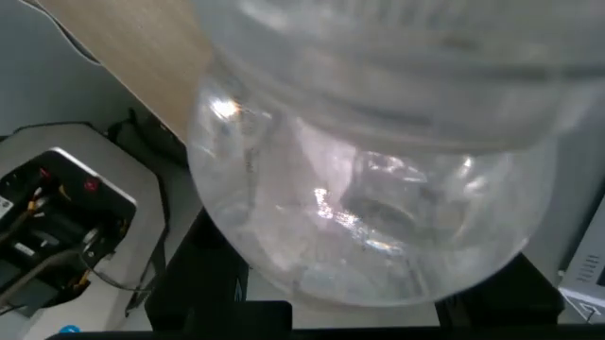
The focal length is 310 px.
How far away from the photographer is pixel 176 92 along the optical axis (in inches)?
16.60

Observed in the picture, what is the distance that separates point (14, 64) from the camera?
3.143ft

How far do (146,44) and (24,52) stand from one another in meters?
0.893

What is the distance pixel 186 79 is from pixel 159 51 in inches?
2.01

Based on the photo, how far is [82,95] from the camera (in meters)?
1.003

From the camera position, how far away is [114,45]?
0.403 m

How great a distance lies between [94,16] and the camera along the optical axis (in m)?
0.398

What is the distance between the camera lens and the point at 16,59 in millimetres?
961

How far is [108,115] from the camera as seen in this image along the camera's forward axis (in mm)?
1023

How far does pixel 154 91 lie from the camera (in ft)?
1.357

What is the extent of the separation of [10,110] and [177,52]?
0.891m

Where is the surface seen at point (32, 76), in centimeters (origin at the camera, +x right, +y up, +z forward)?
(-85.5, 29.1, 96.8)

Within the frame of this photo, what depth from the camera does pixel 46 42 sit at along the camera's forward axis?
3.240 feet

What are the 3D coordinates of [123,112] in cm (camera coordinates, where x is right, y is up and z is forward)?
(-60.9, 19.0, 104.0)

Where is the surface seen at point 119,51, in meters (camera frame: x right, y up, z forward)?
(-0.242, 0.155, 0.404)
